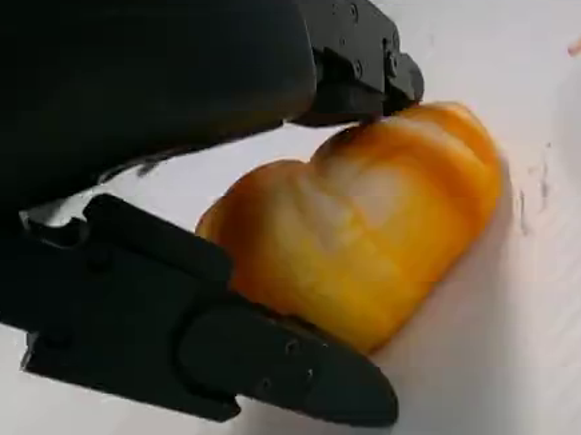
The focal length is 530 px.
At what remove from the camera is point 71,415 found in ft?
0.815

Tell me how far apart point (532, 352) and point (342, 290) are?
4.5 cm

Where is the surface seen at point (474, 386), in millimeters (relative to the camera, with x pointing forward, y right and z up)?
(117, 42, -39)

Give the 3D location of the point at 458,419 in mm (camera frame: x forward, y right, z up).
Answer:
(114, 38, -46)

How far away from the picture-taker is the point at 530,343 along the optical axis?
0.115 m

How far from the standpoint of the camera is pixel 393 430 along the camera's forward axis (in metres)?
0.123

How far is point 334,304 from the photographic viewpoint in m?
0.127

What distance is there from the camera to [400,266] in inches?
5.15

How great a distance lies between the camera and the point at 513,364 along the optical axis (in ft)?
0.375

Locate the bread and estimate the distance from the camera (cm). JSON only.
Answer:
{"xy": [358, 231], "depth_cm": 12.8}

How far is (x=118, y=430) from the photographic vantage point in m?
0.210

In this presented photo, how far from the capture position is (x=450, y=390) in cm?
12.1
